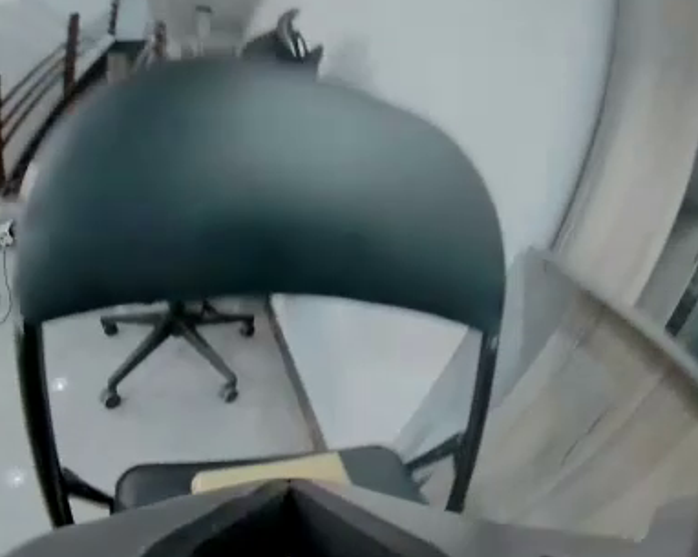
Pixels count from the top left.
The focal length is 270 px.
**Question:** Estimate the real-world distance between the point at column 439, row 137 and the point at column 216, row 386. [cm] Leave out the unit.
**Answer:** 88.4

**Question:** What is the distance between the camera and the point at column 247, row 389 in cm? Leave out the unit.
**Answer:** 82.5

**Question:** How far off is the point at column 236, row 408 from whoever took this picture in cm? Leave out the unit.
**Answer:** 74.2

**Question:** How far is the point at column 236, row 408 away from the point at column 496, row 331 in cm? Leave out the unit.
**Answer:** 75.8

